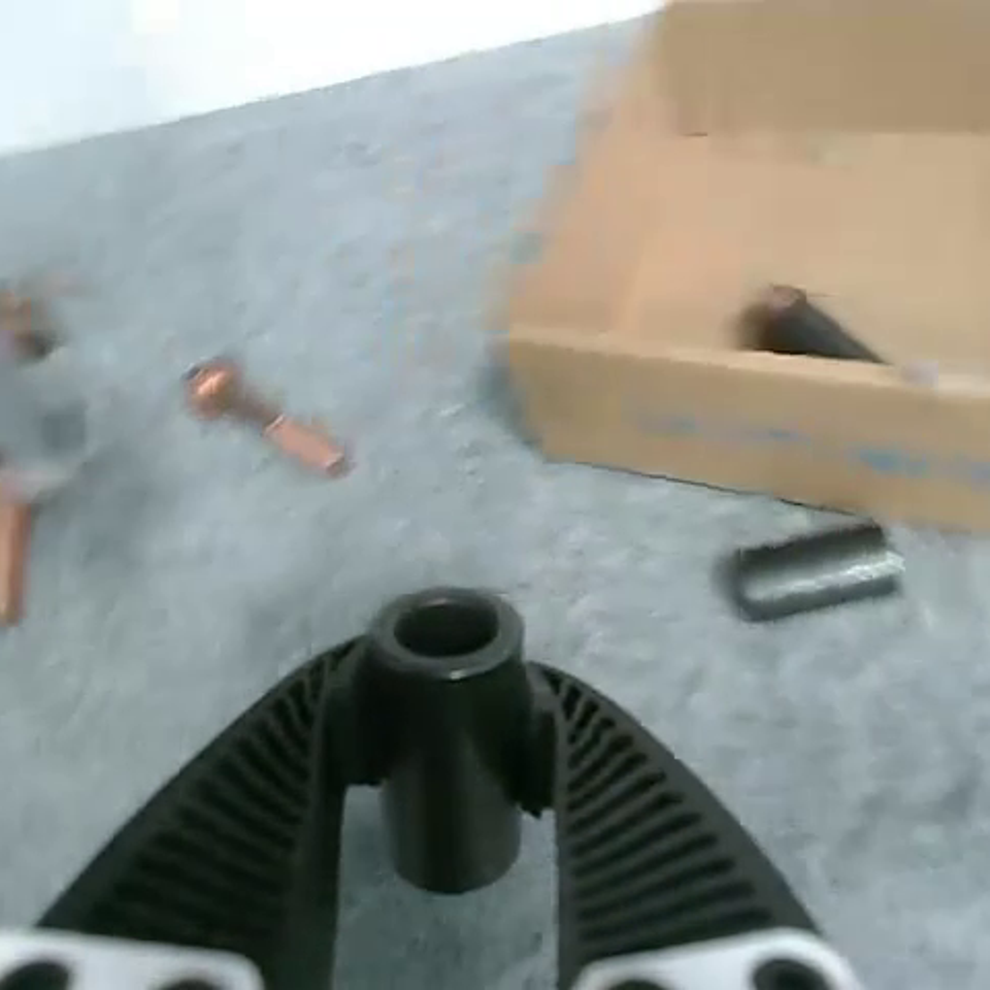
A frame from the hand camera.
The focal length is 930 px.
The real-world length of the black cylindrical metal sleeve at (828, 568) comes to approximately 3.8 centimeters.
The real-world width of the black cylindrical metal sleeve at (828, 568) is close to 1.7 centimeters.
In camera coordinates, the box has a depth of 31.4 centimeters.
